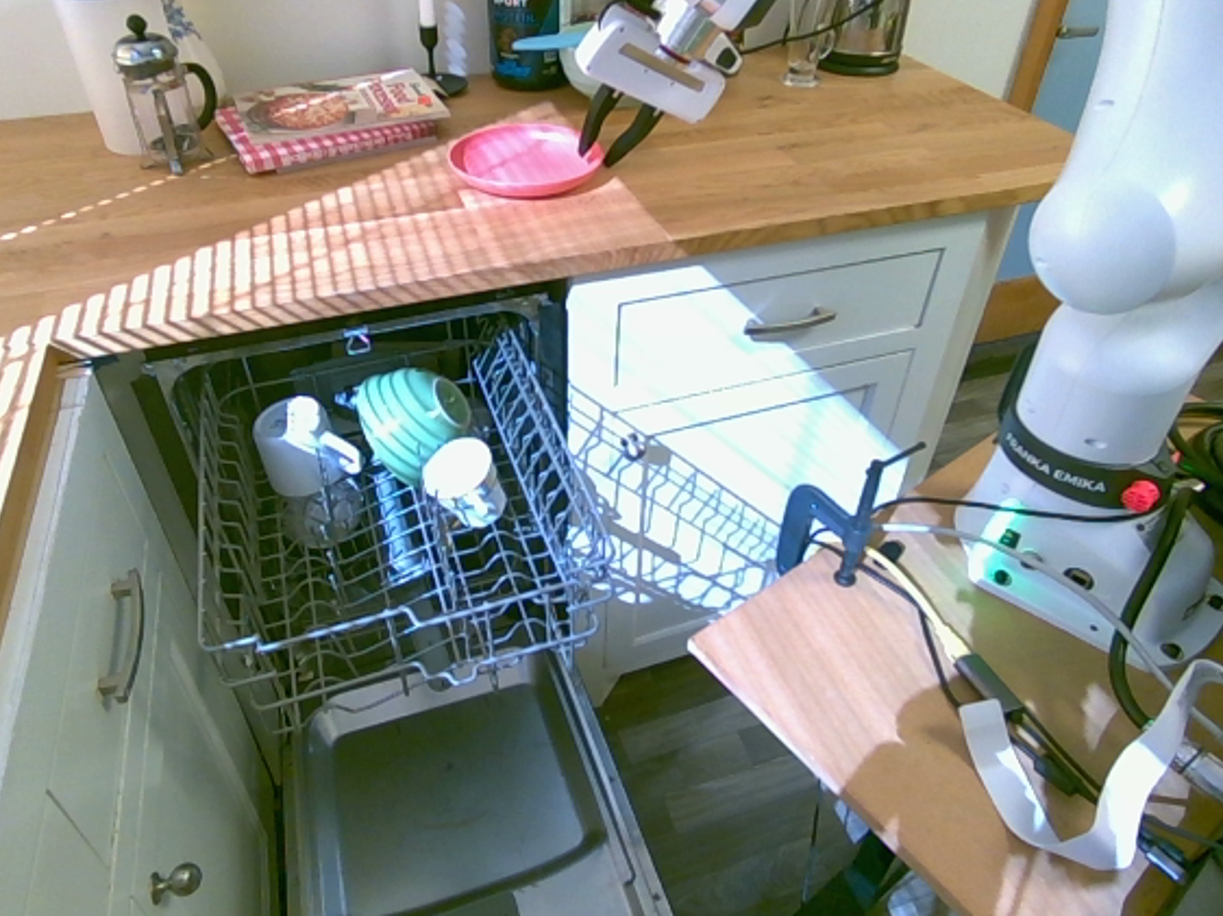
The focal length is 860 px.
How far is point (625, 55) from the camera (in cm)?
98.3
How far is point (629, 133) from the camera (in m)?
1.090
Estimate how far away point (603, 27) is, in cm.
96.0
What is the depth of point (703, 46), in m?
0.981
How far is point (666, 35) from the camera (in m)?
0.970
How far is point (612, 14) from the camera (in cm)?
95.4
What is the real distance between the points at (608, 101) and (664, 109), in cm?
8.3
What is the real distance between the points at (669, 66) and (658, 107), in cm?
5.6
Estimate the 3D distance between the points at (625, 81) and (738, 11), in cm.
17.6
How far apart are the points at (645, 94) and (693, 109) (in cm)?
7.7
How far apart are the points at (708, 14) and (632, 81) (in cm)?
14.3
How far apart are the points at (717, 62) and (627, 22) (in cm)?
12.7
